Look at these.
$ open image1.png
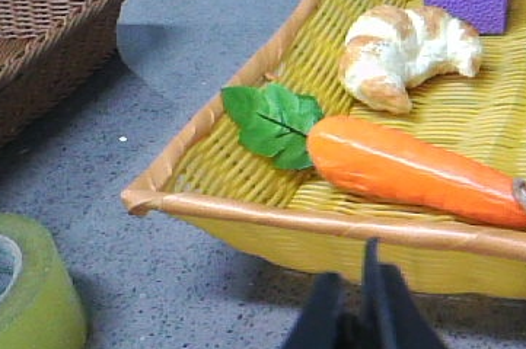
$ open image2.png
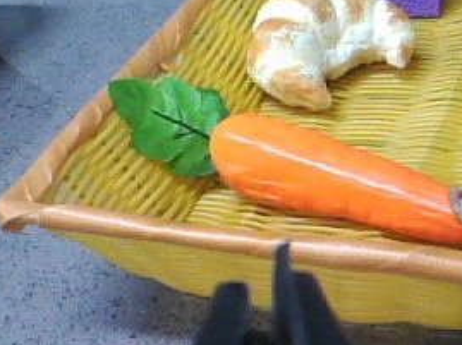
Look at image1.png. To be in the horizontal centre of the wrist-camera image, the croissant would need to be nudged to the left.
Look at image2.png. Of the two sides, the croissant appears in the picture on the right.
